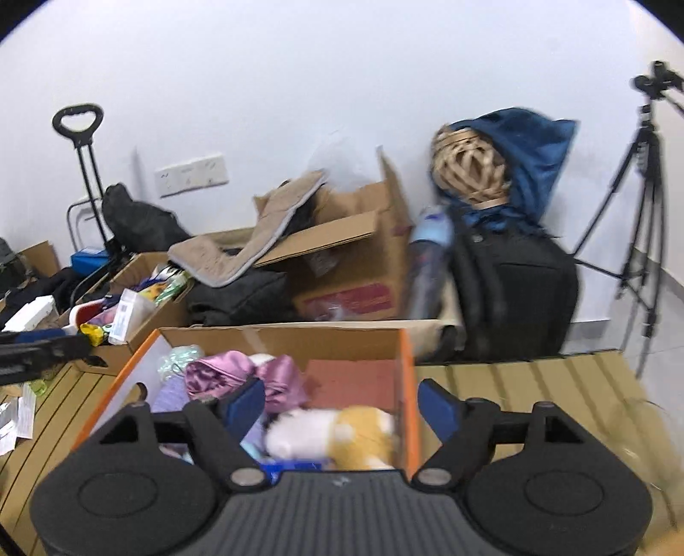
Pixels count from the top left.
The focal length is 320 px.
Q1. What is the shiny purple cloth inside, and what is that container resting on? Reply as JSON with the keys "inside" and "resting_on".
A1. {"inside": "open cardboard box", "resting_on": "slatted surface"}

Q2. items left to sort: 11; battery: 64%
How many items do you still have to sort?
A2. I still have 11 items to sort.

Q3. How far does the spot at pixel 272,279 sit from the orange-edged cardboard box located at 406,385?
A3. 23.5 cm

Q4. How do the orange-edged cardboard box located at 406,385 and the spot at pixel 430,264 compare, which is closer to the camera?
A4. the orange-edged cardboard box located at 406,385

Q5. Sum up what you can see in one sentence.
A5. My black gripper is in front of an open cardboard box of soft items, with more boxes, bags and a tripod behind it against a white wall.

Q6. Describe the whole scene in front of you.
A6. An open cardboard box with orange edges sits on a yellowish slatted surface, holding purple cloth and a white and yellow soft item. Behind it is a clutter of cardboard boxes, black bags, a blue cloth and a folding cart handle along a white wall. A black tripod stands on the right, and my dark gripper fills the bottom of the view.

